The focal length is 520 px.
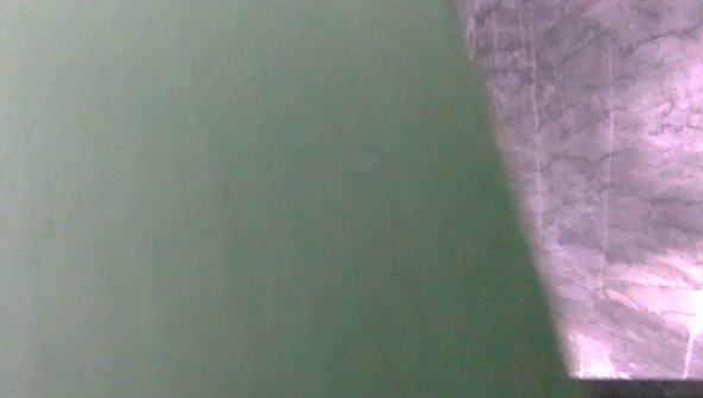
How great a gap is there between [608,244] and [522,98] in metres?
0.068

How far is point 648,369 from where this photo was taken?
227 millimetres

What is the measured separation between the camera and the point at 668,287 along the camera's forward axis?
0.612 feet

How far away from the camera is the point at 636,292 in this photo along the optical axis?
0.205 m

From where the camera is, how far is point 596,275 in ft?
0.734

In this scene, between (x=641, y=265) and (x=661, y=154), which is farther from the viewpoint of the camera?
(x=641, y=265)

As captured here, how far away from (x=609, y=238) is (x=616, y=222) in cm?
1.2

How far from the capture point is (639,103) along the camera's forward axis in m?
0.156

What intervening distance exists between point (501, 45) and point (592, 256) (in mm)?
96

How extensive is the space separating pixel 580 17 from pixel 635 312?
12.6cm

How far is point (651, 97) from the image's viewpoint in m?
0.150

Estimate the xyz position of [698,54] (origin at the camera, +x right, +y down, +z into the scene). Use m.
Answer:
(0.087, -0.036, 0.131)

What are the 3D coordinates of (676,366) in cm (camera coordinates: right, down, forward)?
(13.1, 6.8, 20.8)

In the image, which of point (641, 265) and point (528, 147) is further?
point (528, 147)

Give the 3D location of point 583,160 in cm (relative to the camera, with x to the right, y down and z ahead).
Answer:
(8.5, -1.4, 19.1)

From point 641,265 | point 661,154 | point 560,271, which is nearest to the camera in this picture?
point 661,154

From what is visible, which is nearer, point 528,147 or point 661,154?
point 661,154

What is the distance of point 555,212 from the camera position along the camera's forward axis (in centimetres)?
22.6

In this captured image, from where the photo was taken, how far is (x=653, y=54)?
14.3 centimetres

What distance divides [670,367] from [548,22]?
5.89 inches

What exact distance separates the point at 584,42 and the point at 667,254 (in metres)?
0.079

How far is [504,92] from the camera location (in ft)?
0.696

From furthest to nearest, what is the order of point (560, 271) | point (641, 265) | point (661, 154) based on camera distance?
point (560, 271)
point (641, 265)
point (661, 154)
